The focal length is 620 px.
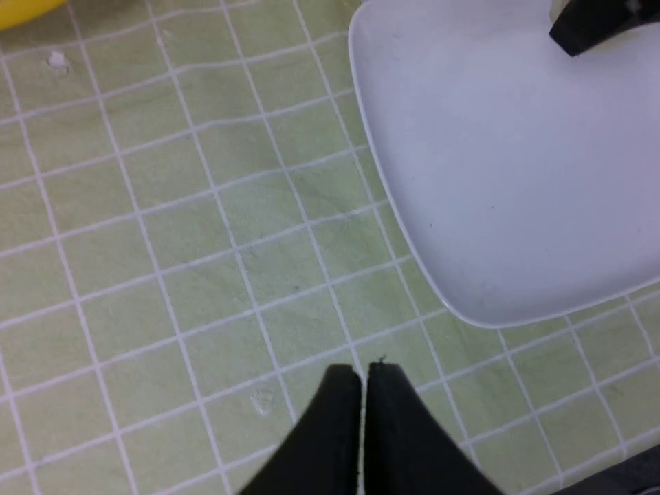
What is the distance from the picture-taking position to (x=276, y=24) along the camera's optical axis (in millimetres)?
429

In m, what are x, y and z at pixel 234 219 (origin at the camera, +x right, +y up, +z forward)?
(-0.060, 0.018, 0.393)

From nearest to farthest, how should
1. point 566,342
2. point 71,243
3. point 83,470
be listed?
point 83,470 < point 71,243 < point 566,342

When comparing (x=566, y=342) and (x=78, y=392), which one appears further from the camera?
(x=566, y=342)

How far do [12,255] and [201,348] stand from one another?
4.83 inches

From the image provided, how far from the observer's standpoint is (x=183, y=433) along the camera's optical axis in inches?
14.17

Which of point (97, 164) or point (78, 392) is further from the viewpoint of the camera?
point (97, 164)

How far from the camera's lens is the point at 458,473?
7.7 cm

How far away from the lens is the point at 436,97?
428 millimetres

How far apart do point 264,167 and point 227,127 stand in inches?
1.39

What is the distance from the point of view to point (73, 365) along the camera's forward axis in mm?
361

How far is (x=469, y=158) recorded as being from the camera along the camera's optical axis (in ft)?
1.39

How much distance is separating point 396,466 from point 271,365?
11.92 inches

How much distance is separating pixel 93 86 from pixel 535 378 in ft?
1.11

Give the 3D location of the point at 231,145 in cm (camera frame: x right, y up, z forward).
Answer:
(-6.3, 6.6, 40.2)

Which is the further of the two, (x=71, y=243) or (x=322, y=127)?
(x=322, y=127)

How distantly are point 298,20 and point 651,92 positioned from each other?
0.858ft

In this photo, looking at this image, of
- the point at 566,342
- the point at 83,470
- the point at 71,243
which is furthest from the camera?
the point at 566,342

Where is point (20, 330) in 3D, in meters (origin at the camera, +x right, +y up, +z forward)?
(-0.176, -0.048, 0.363)

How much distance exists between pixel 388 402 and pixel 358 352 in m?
0.29

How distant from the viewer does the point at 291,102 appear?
41.8 centimetres

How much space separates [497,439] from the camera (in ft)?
1.26

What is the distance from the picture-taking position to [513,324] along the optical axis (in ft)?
1.25
